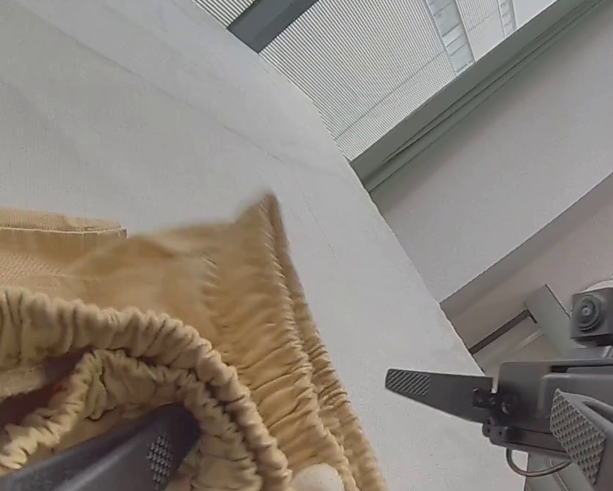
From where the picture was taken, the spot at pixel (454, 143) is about 6 feet away.
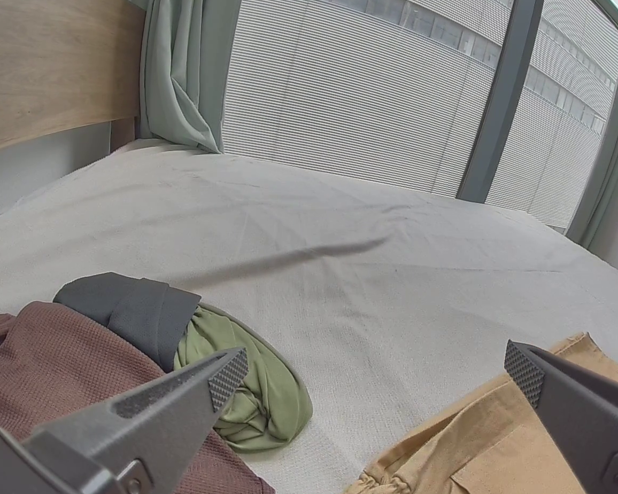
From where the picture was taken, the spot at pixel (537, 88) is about 3 feet away.
